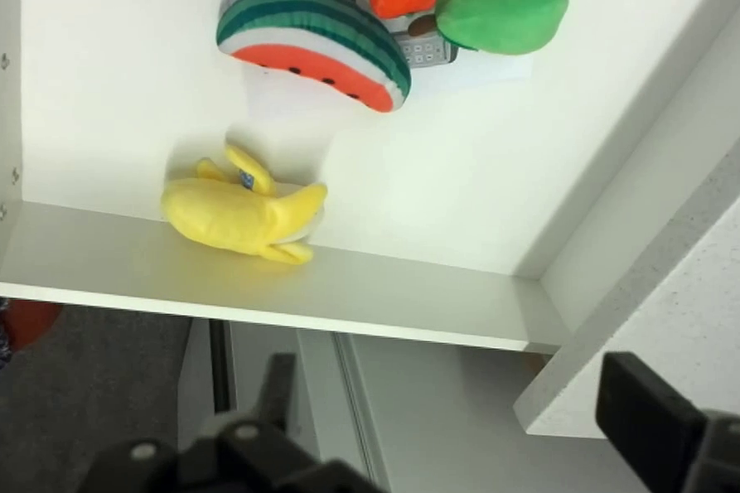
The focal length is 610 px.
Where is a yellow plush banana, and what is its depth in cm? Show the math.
Pixel: (224, 210)
Edge pixels: (168, 183), (319, 220)
Apparent span = √((319 − 168)² + (220 − 183)²) = 155 px
True span ≈ 11.4 cm
Distance from the camera = focal length × true span / apparent span = 610 × 11.4 / 155 = 44.9 cm
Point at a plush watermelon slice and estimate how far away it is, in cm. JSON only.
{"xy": [313, 38], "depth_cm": 35.1}
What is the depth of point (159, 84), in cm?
41.2
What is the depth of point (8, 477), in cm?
153.1
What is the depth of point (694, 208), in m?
0.381
